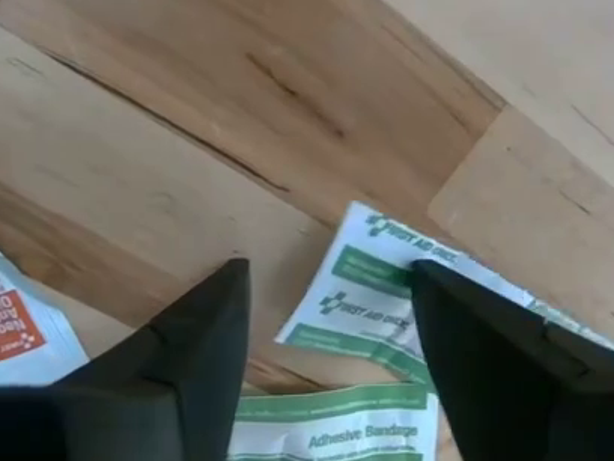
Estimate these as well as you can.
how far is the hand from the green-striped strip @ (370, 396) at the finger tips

About 3.9 cm straight-line.

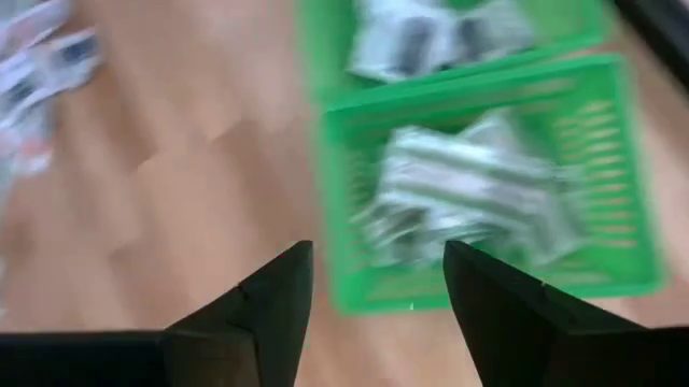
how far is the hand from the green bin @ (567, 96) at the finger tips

About 15.5 cm straight-line.

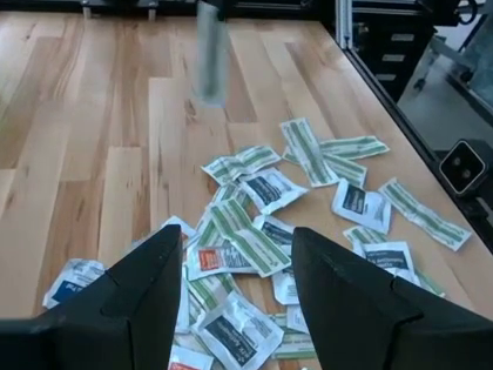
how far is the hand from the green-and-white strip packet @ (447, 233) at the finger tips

About 33.7 cm straight-line.

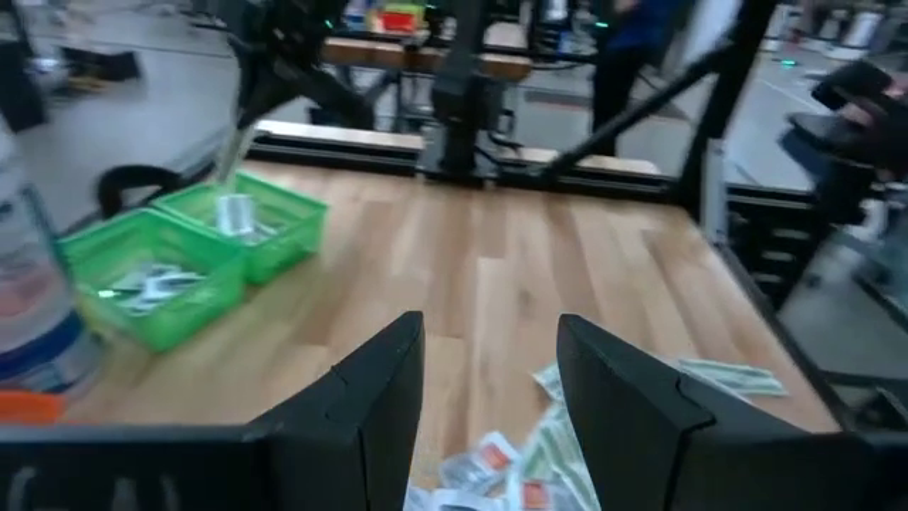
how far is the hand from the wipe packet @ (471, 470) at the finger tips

About 25.4 cm straight-line.

